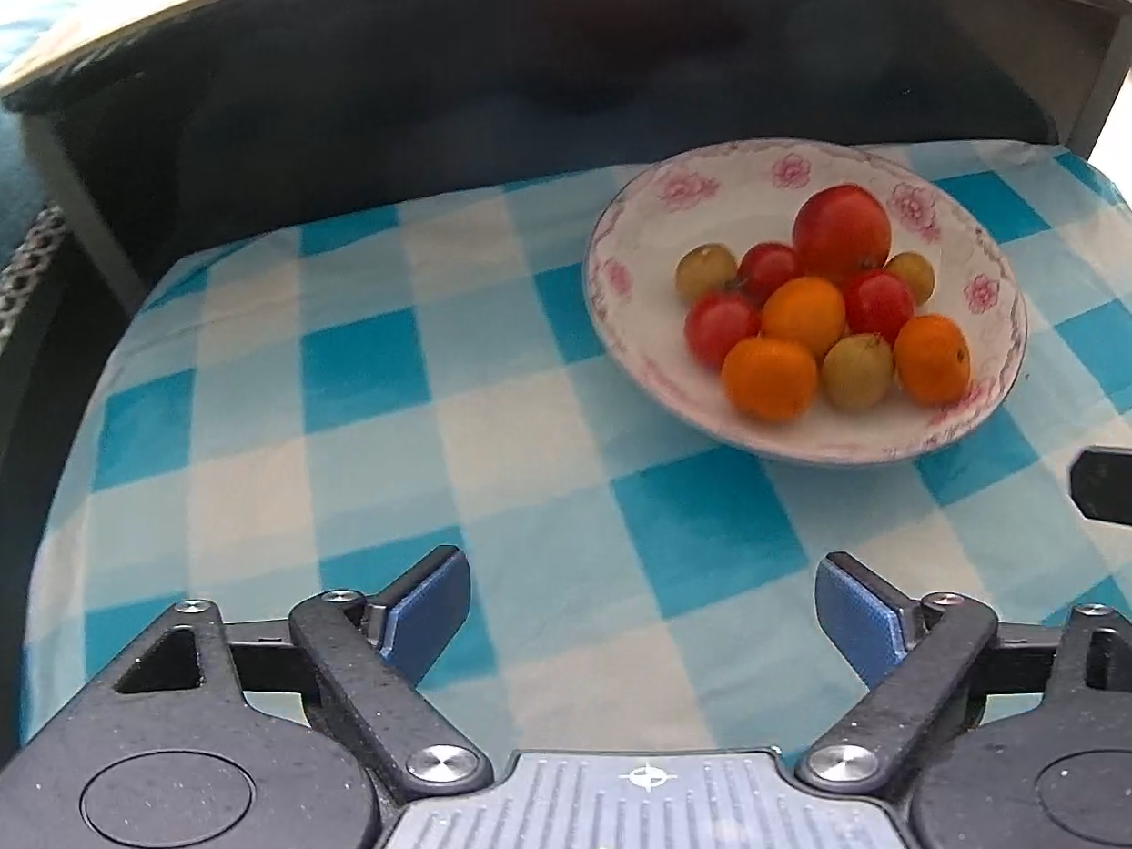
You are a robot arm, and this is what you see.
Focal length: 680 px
With sorted(objs, key=lambda o: -o.x), would the cloth located at (332, 400) appear after or before a detection at the image's centre column?
(A) after (B) before

(A) after

For the cloth located at (332, 400) to come late in a sideways sweep across the picture, which side should the sweep start on, right or left?
(A) right (B) left

(A) right

